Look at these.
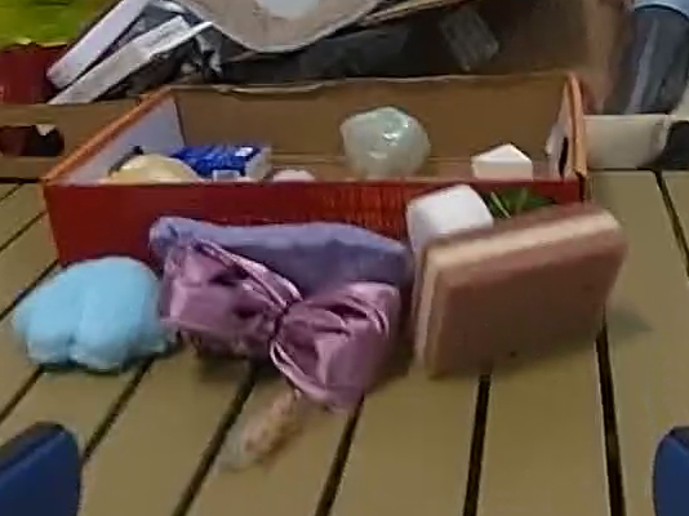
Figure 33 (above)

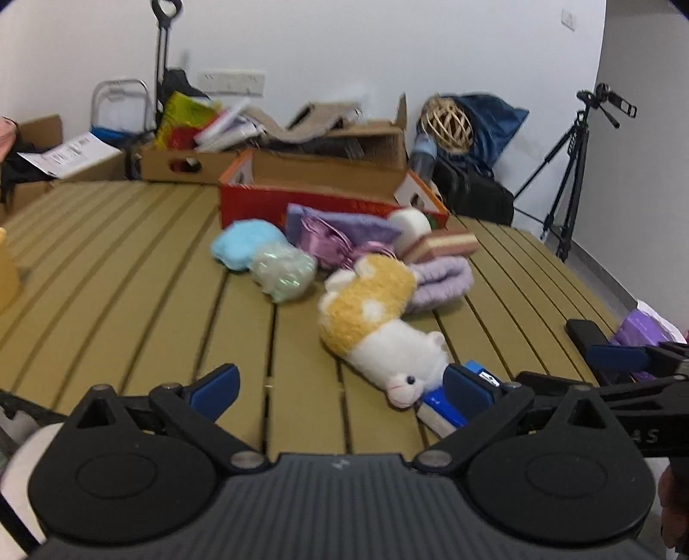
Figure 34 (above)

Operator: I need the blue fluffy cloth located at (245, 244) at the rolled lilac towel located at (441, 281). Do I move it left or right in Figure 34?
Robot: right
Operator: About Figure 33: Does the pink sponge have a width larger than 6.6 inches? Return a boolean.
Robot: false
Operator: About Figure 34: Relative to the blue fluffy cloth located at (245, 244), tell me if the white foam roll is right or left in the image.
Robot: right
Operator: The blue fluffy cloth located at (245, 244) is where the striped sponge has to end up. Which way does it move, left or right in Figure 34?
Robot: left
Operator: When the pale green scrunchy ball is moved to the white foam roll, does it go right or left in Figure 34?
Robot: right
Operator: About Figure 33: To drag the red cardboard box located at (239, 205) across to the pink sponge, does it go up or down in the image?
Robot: down
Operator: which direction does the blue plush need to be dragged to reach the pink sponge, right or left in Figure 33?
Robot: right
